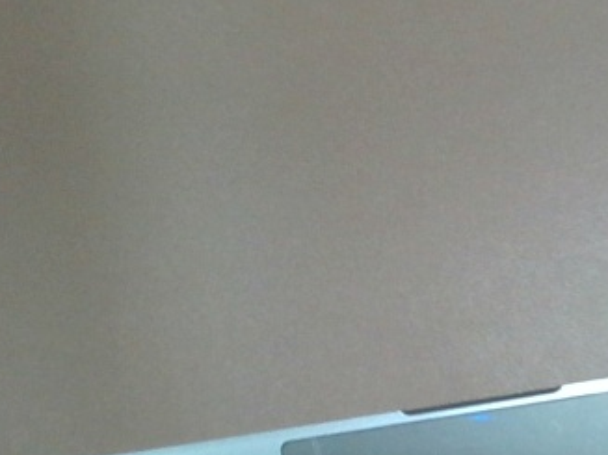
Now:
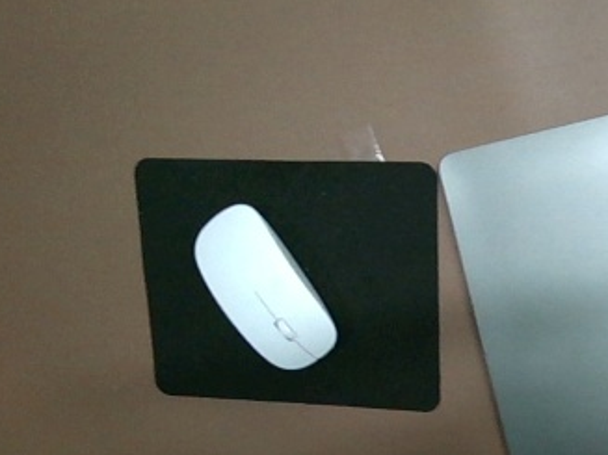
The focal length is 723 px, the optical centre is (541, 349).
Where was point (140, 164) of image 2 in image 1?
out of view
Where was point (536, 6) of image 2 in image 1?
[241, 232]
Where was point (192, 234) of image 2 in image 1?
out of view
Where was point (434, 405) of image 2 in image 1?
out of view
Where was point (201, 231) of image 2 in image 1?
out of view
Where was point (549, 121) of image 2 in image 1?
[244, 420]
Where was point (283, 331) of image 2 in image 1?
out of view
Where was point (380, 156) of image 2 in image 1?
out of view
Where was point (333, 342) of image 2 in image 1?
out of view
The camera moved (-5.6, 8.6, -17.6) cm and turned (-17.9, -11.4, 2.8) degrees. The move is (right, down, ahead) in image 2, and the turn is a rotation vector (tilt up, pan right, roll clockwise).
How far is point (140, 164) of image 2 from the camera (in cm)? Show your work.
In image 1: out of view, so can't triangulate
Depth by eye ≈ 47.1 cm
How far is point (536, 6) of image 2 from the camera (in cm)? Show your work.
In image 1: (241, 232)
Lens distortion: small
Corrected for the turn = (241, 232) rotated by (17.9, 11.4, -2.8) degrees = (367, 8)
Disparity in x = 367 − 536 = -169 px
Pixels from centre = 367 − 541 = -174 px
Depth = (focal length × move right − pixels from centre × move ahead) / disparity = (723 × (-5.6) − (-174) × (-17.6)) / (-169) = (-4048.8 − 3062.4) / (-169) = -7111.2 / (-169) = 42.1 cm
